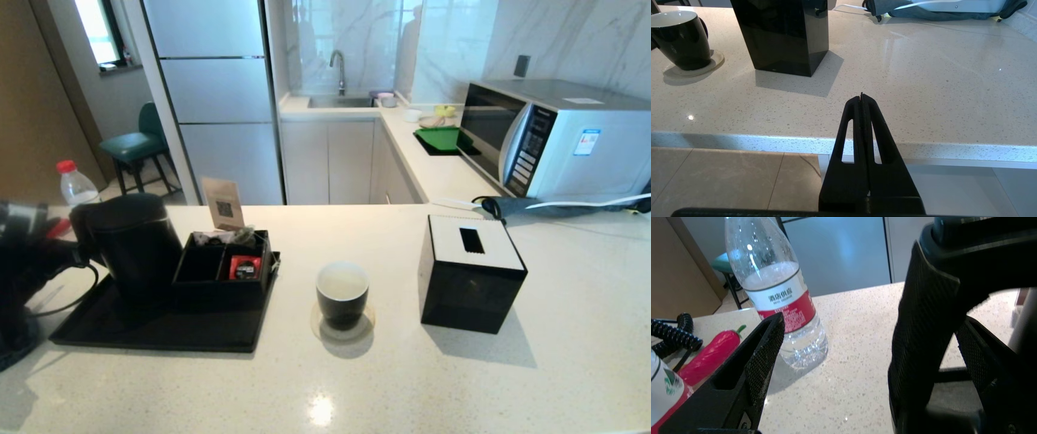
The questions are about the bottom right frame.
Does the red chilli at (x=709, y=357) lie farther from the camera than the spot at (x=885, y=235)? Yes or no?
no
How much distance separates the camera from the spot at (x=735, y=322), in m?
0.433 m
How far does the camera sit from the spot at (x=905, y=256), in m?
1.616 m
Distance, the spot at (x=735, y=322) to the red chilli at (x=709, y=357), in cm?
13.3 cm
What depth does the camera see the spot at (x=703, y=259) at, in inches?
90.7 in
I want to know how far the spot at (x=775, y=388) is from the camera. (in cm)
28.0 cm
